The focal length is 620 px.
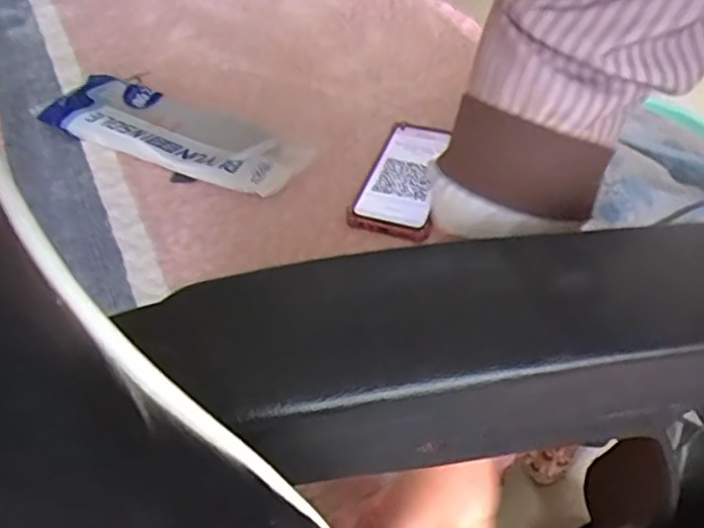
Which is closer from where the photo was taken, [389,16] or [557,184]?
[557,184]

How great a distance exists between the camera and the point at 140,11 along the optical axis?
35.56 inches

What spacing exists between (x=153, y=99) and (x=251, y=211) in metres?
0.202

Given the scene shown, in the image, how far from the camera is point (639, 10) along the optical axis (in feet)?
0.868

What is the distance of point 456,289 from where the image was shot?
0.715ft

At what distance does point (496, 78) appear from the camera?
31.0cm

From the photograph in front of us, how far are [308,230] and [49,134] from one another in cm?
32.9

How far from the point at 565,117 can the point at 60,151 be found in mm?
566

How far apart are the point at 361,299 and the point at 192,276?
36.1cm

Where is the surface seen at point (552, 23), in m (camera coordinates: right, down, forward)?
(0.091, -0.109, 0.280)

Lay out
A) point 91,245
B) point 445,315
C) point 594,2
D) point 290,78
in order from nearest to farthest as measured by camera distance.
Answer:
point 445,315
point 594,2
point 91,245
point 290,78

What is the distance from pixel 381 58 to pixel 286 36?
0.443ft

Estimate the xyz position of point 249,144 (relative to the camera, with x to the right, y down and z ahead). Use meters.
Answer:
(-0.103, -0.121, 0.623)

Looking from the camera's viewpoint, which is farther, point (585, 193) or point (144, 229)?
point (144, 229)

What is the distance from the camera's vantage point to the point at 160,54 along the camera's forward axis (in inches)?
33.21

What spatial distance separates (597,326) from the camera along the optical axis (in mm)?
212

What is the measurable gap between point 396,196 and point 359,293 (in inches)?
15.48

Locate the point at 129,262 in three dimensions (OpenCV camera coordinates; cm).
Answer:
(-19.6, -0.1, 54.8)

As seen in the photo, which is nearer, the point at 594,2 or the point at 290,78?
the point at 594,2

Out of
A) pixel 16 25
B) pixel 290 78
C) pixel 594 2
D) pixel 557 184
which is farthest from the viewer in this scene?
pixel 16 25

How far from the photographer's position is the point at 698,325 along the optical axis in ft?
0.702

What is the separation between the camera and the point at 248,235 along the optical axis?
0.587 metres

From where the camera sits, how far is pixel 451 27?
86.3 centimetres
